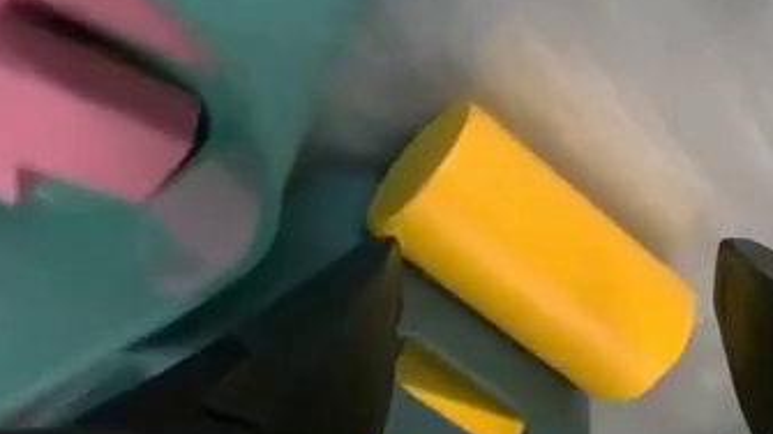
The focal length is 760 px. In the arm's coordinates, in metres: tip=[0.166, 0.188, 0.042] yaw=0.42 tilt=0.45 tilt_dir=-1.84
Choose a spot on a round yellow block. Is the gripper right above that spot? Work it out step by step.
Round yellow block: pixel (492, 222)
Going straight down, the gripper lands at: (629, 77)
Offset right in the picture: about -0.016 m
Offset up in the picture: about -0.008 m
Picture right, in the arm's axes = (cos(yaw), sin(yaw)) = (cos(0.42), sin(0.42)) = (0.913, 0.408)
Picture up, in the arm's axes = (-sin(yaw), cos(yaw)) = (-0.408, 0.913)
Move = offset right * picture right + offset up * picture up = -0.016 * (0.913, 0.408) + (-0.008) * (-0.408, 0.913) = (-0.011, -0.014) m
Goal = tip + move = (0.166, 0.188) + (-0.011, -0.014) = (0.155, 0.174) m
Distance to move = sqrt((-0.011)^2 + (-0.014)^2) = 0.018 m
Lined up (within 0.02 m)? 0.018 < 0.02, so yes
